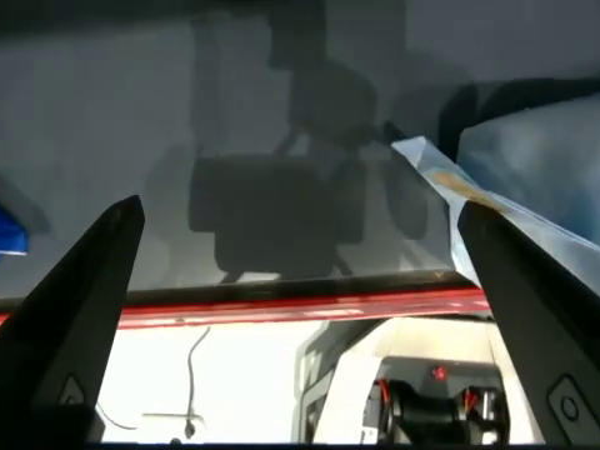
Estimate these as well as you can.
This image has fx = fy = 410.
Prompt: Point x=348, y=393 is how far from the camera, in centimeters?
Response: 90 cm

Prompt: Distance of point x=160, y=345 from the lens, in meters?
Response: 1.10 m

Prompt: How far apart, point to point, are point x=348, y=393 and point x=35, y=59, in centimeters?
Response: 86 cm

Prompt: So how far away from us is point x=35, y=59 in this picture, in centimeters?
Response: 21 cm

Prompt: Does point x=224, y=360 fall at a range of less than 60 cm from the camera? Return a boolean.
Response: false

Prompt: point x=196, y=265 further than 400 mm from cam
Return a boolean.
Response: false

